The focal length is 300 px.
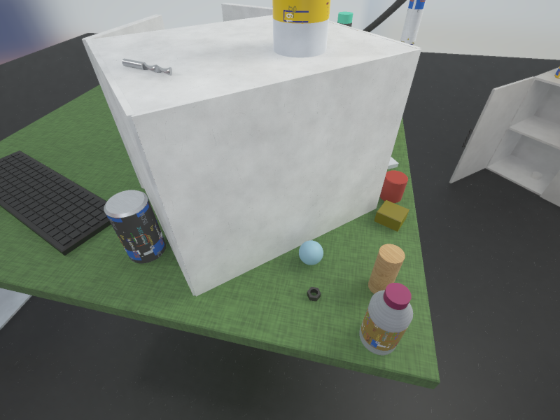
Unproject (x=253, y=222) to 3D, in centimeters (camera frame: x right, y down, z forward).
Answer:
(-4.0, 2.0, 46.4)

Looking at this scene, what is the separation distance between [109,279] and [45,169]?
1.341ft

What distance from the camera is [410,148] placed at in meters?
2.41

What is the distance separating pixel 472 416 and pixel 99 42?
1.53 metres

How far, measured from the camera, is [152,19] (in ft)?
1.98

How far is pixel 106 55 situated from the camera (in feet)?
1.39

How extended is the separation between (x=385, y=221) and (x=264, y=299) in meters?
0.28

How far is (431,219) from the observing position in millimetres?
1828

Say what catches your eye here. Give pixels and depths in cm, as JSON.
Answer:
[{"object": "cylinder", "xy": [393, 186], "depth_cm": 62.9}, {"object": "block", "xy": [391, 215], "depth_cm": 59.0}, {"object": "nut", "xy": [313, 297], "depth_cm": 48.1}, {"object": "ball", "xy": [311, 253], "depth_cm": 51.1}]

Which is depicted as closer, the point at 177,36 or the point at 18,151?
the point at 177,36

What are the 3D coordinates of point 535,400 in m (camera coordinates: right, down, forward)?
(0.947, 0.705, 1.127)

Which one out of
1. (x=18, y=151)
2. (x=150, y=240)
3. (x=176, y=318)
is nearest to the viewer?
(x=176, y=318)

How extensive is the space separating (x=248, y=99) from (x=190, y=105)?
65 mm

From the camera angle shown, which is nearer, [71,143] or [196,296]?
[196,296]

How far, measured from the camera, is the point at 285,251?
55.9 cm

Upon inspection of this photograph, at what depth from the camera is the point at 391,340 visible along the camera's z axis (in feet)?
1.29

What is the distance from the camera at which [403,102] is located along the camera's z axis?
0.49m

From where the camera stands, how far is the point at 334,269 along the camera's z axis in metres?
0.53
